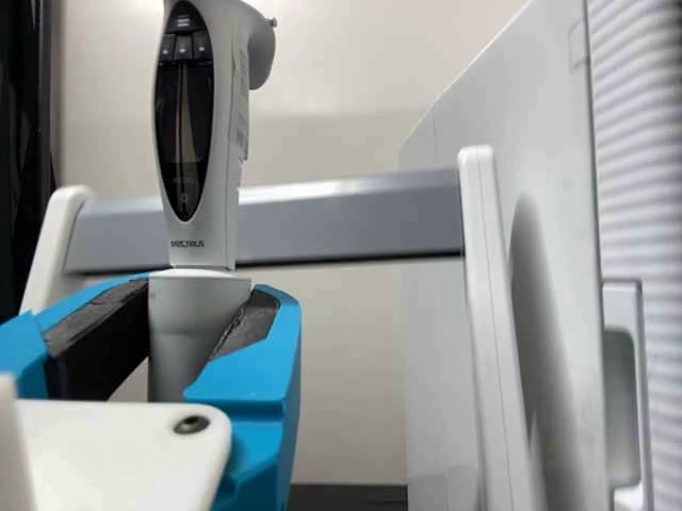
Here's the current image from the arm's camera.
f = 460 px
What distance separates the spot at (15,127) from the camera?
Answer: approx. 100.6 cm
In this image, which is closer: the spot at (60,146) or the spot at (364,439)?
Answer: the spot at (364,439)
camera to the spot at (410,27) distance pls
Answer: approx. 94.1 cm
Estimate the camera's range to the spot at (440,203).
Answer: approx. 25.9 cm
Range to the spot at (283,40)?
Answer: approx. 99.1 cm
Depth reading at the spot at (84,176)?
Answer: approx. 105.1 cm
